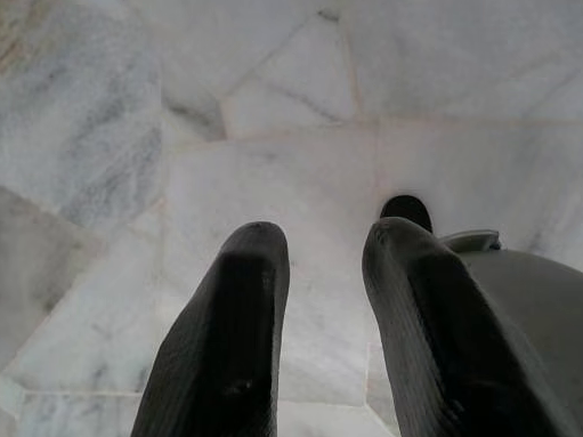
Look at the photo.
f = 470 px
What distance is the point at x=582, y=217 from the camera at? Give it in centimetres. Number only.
61.1

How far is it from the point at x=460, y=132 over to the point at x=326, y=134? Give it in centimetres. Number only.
18.3

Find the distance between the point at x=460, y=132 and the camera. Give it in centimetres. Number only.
62.8

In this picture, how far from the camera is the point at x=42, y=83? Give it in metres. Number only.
0.739

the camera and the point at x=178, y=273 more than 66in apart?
No

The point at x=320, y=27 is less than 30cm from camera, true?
No

